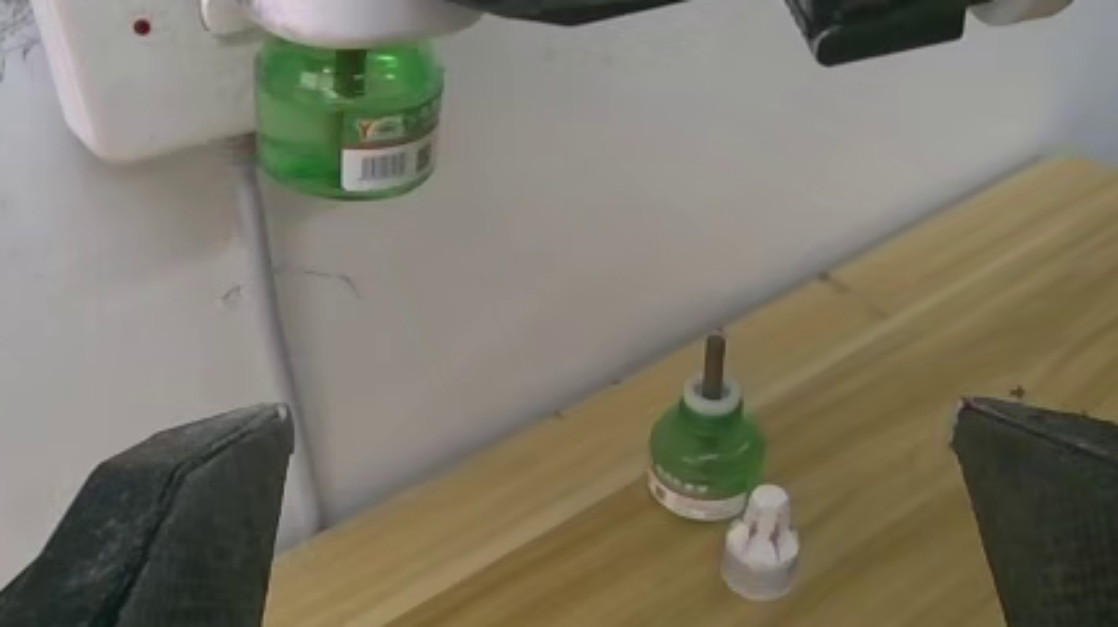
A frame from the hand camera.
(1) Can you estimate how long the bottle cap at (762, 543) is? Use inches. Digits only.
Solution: 1.7
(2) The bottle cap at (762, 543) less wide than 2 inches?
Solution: yep
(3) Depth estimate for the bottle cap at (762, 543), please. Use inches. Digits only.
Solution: 14.5
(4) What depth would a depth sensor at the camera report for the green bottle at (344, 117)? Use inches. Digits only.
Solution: 9.3
